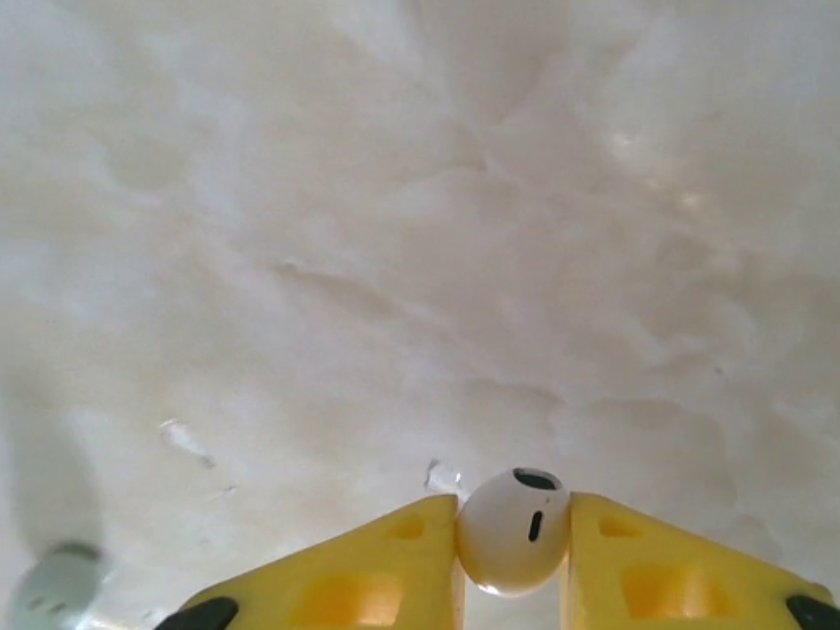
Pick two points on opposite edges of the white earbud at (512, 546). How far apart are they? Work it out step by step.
Actual size ≈ 1.5 cm
Opposite edges: (510, 593), (516, 469)
Size in the image = √((516 - 510)² + (593 - 469)²) = 124 px
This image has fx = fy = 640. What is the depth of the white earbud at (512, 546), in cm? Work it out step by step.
Depth = focal length × actual size / size in the image = 640 × 1.5 / 124 = 7.7 cm
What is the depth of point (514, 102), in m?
0.098
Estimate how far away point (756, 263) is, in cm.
11.3
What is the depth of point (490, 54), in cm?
9.5
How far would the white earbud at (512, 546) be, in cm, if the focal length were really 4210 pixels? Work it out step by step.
Depth = focal length × actual size / size in the image = 4210 × 1.5 / 124 = 50.9 cm
